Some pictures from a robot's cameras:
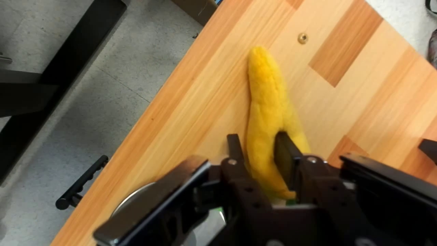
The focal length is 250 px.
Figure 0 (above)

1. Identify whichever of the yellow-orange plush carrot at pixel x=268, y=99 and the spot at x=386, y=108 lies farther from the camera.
spot at x=386, y=108
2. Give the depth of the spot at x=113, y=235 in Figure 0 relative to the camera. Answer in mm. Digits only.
80
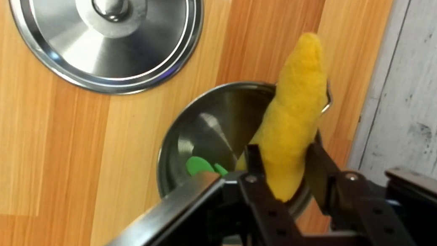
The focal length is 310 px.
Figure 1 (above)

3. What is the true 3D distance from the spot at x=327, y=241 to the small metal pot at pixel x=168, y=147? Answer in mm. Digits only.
136
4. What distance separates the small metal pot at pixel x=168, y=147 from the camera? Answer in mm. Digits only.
207
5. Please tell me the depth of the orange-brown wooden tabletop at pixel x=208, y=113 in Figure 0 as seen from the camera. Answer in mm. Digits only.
182
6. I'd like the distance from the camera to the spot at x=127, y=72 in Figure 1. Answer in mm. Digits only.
197
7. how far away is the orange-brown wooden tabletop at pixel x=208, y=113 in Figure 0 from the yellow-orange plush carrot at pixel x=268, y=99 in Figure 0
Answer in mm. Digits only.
46
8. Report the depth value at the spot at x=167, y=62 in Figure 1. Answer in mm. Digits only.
200
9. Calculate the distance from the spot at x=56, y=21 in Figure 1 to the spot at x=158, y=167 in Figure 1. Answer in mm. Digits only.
104
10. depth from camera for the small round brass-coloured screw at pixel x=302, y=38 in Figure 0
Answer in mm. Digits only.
187
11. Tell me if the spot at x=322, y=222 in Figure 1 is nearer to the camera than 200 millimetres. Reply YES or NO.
YES
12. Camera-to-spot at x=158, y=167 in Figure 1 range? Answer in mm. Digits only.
204
